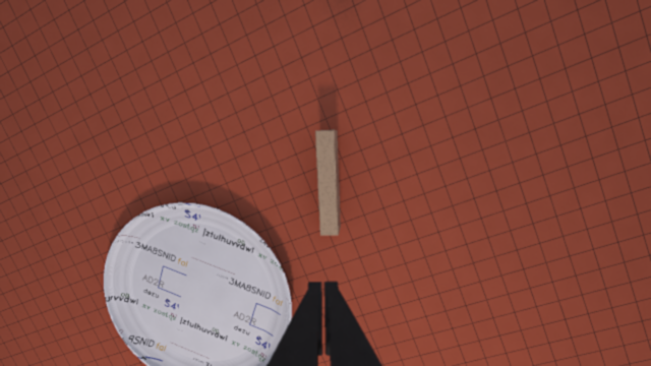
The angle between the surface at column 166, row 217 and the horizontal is 19 degrees.
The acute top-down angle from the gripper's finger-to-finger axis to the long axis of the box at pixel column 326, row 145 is 88 degrees.
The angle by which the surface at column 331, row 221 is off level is 1 degree.
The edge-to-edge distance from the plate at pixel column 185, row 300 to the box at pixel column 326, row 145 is 46 mm.
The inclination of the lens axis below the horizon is 78 degrees.
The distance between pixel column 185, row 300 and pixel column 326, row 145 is 197 mm.
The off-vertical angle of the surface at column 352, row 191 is 90 degrees.
